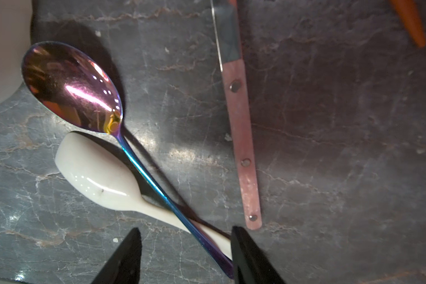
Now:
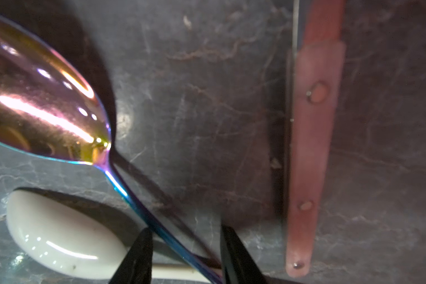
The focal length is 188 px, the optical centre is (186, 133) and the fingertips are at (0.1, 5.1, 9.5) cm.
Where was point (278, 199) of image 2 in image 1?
[233, 165]
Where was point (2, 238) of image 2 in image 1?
[43, 194]
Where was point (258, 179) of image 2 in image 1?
[217, 149]
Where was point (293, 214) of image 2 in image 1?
[240, 170]
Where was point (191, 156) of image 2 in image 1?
[173, 131]
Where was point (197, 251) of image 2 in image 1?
[181, 207]
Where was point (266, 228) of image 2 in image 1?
[229, 189]
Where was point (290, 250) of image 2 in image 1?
[245, 203]
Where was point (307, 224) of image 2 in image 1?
[250, 178]
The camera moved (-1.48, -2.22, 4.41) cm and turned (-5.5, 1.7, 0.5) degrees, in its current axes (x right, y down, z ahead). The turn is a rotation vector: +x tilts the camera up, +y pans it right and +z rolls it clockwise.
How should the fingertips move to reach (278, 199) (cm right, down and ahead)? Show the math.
In image 1: (233, 165)
Lens distortion: small
Without the rotation = (233, 165) rotated by (5.5, -1.7, -0.5) degrees = (227, 146)
Parallax in y = 146 - 199 = -53 px
Pixels from centre = 146 - 133 = 13 px
Depth = (focal length · move down - pixels from centre · move ahead) / parallax = (188 · (-2.22) - 13 · 4.41) / (-53) = (-417.36 - 57.33) / (-53) = -474.69 / (-53) = 9.0 cm
Right of the camera ≈ 4.4 cm
Down from the camera ≈ 2.9 cm
Offset = (right, down, depth) - fingertips = (4.4, 2.9, 9.0) - (0.1, 5.1, 9.5) = (4.3, -2.2, -0.5) cm
If I closed now, would that point be between the fingertips? no
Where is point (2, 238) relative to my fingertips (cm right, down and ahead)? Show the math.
In image 1: (43, 194)
Lens distortion: small
Without the rotation = (43, 194) rotated by (5.5, -1.7, -0.5) degrees = (38, 177)
Parallax in y = 177 - 238 = -61 px
Pixels from centre = 177 - 133 = 44 px
Depth = (focal length · move down - pixels from centre · move ahead) / parallax = (188 · (-2.22) - 44 · 4.41) / (-61) = (-417.36 - 194.04) / (-61) = -611.4 / (-61) = 10.0 cm
Right of the camera ≈ -9.8 cm
Down from the camera ≈ 5.2 cm
Offset = (right, down, depth) - fingertips = (-9.8, 5.2, 10.0) - (0.1, 5.1, 9.5) = (-9.9, 0.1, 0.5) cm
If I closed now, would that point be between the fingertips? no
